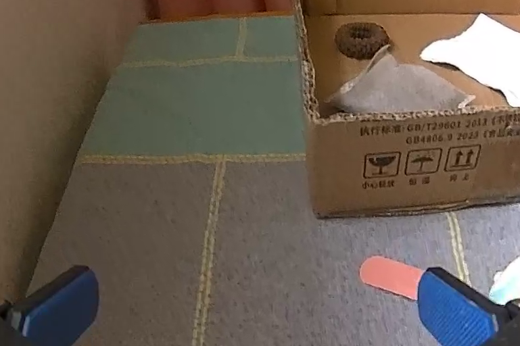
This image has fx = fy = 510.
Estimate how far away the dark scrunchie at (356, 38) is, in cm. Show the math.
True size: about 4.6 cm
Edge pixels: (335, 42), (389, 39)
Size in pixels = sqrt((389 - 335)^2 + (42 - 39)^2) = 54 px
Depth = focal length * true size / size in pixels = 510 * 4.6 / 54 = 43.4 cm
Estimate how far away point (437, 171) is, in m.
0.278
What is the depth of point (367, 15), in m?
0.469
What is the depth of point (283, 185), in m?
0.326
